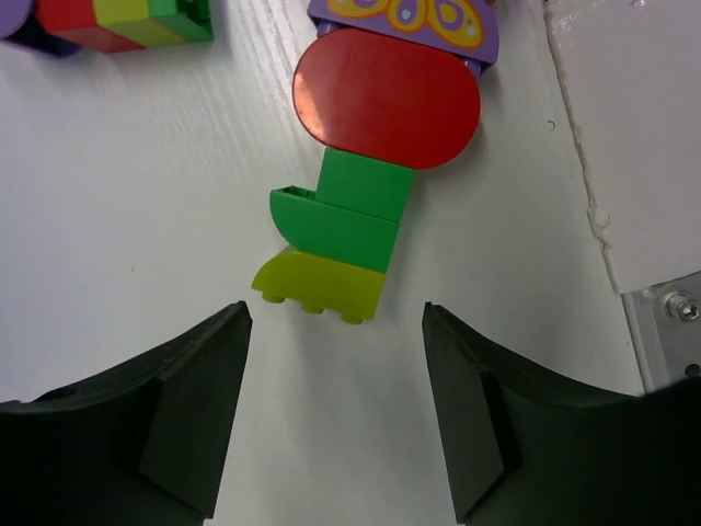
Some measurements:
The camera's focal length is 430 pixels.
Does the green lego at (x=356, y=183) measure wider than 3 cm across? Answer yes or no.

no

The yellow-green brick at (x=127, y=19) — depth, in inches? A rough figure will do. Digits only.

6

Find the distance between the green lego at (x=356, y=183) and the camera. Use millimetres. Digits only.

147

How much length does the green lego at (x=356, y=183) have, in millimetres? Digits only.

30

